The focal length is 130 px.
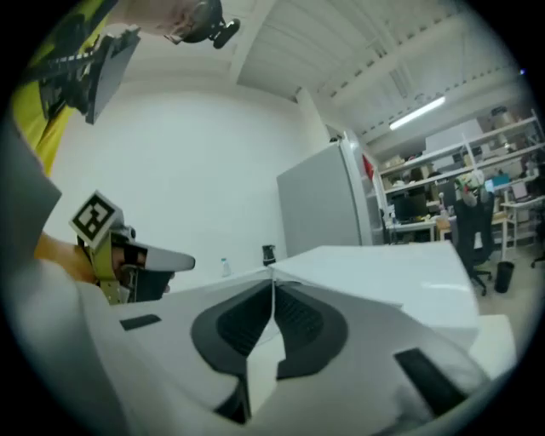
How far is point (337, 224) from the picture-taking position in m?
0.592

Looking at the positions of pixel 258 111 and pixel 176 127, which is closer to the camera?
pixel 176 127

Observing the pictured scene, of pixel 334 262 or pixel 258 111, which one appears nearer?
pixel 334 262

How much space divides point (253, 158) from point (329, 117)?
3.998 ft

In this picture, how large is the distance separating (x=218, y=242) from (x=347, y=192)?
0.769 m

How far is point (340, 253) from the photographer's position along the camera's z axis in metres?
0.358

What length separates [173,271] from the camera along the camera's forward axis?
15.1 cm

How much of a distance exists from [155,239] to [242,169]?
0.744 m

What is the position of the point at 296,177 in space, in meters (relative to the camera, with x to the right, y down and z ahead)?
(0.142, -0.249, 0.767)

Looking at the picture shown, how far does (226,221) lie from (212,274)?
0.346 meters

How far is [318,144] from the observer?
126.4 cm

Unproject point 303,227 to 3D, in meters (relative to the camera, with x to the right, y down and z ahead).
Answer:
(0.179, 0.059, 0.759)

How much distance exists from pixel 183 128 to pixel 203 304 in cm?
112.8

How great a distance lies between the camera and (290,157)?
115.0 cm

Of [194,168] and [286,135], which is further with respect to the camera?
[286,135]

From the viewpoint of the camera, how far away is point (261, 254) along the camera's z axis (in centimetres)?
88.4

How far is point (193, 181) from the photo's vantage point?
74.1cm

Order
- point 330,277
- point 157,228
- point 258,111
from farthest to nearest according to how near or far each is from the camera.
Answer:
point 258,111 > point 157,228 > point 330,277

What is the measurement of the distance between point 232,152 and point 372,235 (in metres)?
1.031

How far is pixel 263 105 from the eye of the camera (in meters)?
1.113

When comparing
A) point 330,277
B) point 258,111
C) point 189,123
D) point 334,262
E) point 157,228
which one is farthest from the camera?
point 258,111

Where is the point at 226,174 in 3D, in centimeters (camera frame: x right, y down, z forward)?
(-33.6, -30.9, 84.9)

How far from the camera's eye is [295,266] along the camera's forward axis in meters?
0.337
